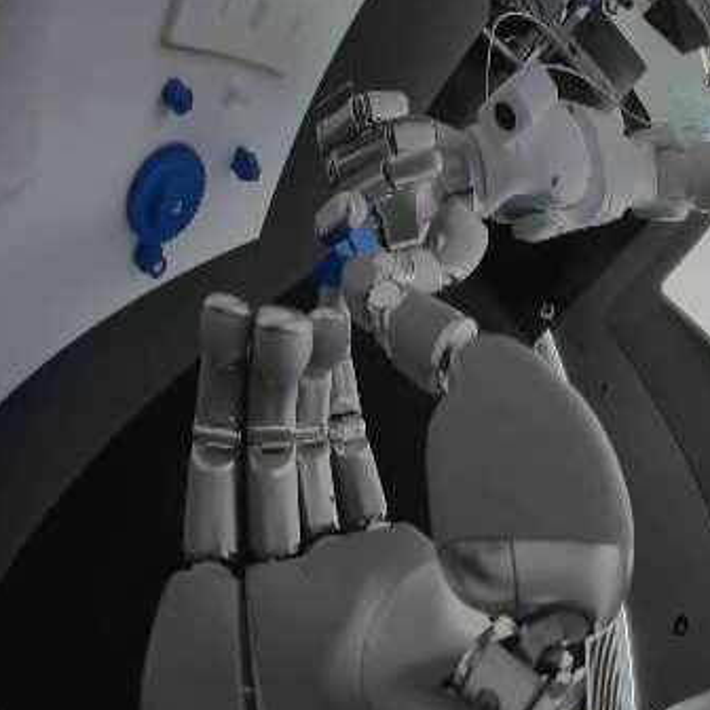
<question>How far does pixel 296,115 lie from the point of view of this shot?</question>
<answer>23.9 cm.</answer>
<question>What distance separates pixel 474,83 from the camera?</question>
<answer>107.1 cm.</answer>
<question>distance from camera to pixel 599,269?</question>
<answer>229.5 cm.</answer>
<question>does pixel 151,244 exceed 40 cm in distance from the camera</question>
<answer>No.</answer>
